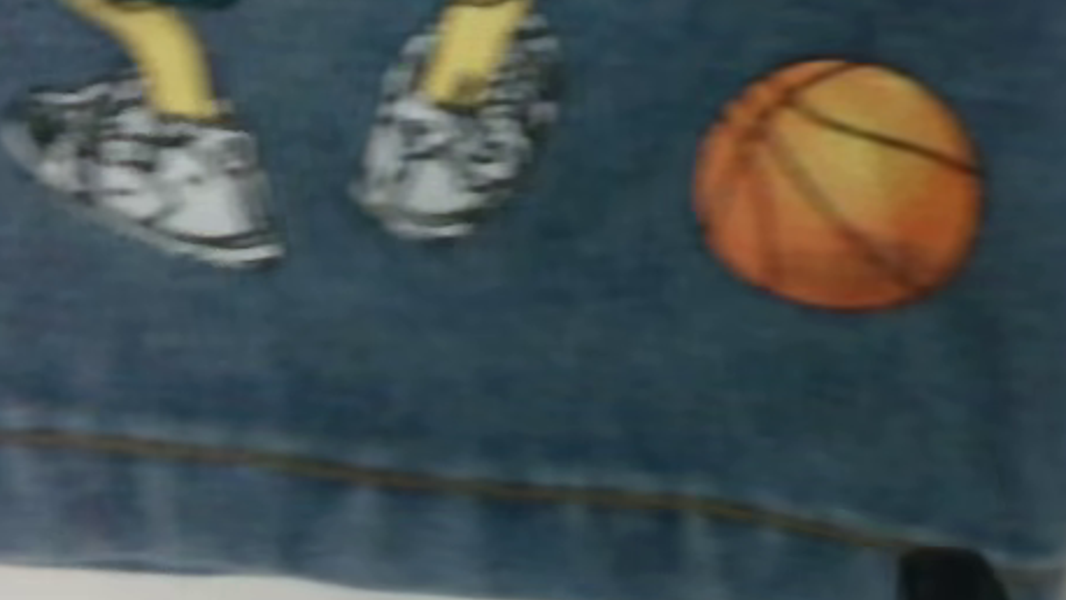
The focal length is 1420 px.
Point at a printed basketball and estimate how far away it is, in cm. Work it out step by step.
Pixel: (836, 182)
Edges: (698, 166), (981, 204)
Size in pixels = sqrt((981 - 698)^2 + (204 - 166)^2) = 286 px
Real size: about 3.2 cm
Distance = focal length * real size / size in pixels = 1420 * 3.2 / 286 = 15.9 cm
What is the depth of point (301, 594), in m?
0.175
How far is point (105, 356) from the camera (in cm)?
15.6
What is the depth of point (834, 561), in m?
0.178
